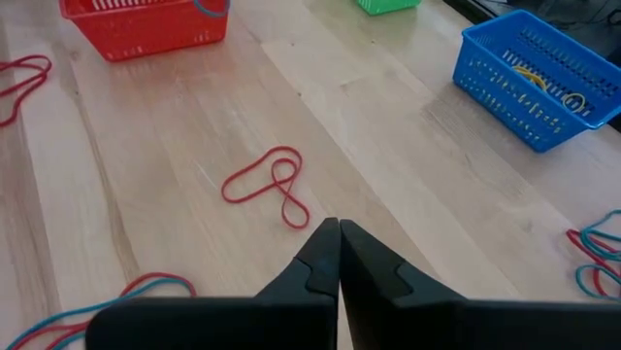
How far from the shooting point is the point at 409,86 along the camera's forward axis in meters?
0.35

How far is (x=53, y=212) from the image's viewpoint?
9.02 inches

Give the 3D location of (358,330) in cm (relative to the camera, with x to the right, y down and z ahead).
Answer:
(1.1, 3.8, 7.8)

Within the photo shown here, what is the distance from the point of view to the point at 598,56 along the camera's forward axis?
32.1cm

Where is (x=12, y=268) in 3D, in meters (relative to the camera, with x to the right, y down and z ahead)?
(-0.198, 0.061, 0.206)

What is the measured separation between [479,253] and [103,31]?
0.38 meters

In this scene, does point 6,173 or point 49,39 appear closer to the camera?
point 6,173

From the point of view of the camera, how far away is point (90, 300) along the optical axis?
0.658 ft

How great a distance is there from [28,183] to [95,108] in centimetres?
8.4

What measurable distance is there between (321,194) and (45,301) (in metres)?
0.20

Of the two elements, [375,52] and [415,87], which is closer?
[415,87]

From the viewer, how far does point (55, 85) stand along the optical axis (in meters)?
0.30

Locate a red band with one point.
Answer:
[271,185]

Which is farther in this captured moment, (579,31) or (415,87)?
(579,31)

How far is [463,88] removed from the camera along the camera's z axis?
357mm

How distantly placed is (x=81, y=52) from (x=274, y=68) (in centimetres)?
19.9

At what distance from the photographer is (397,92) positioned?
1.132 ft

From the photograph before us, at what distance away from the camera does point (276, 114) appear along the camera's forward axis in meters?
0.31
